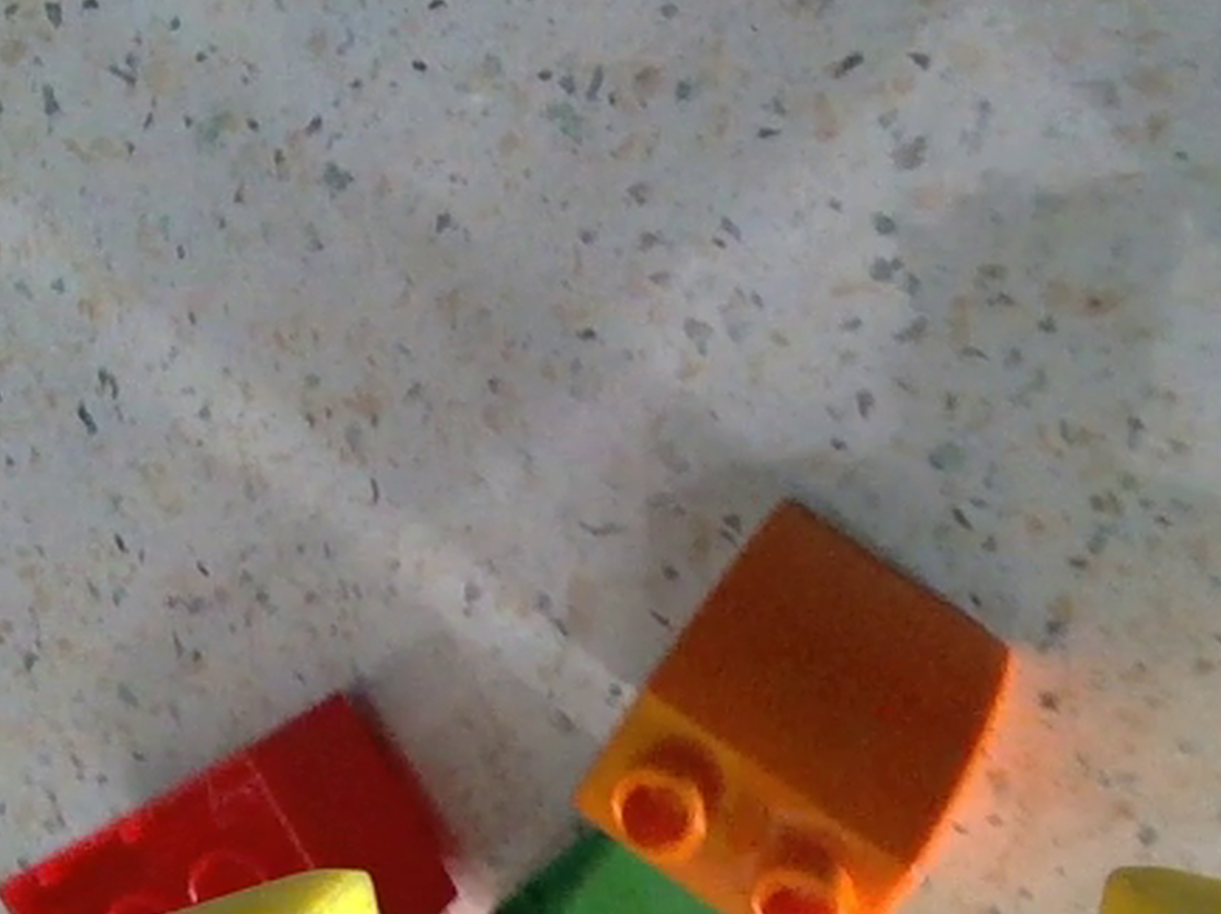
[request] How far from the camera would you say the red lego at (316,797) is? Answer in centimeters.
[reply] It's about 13.2 cm away.
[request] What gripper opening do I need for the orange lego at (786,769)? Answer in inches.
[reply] It measures about 1.2 in.
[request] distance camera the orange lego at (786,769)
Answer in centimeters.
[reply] Somewhere near 10.5 cm.
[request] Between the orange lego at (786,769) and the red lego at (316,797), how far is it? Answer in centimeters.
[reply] roughly 6.2 cm
